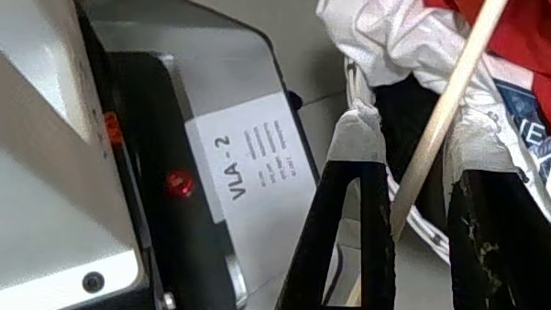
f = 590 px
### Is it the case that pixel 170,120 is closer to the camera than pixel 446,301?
yes

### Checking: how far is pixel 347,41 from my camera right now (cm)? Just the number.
51.3

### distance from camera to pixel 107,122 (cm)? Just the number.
39.2

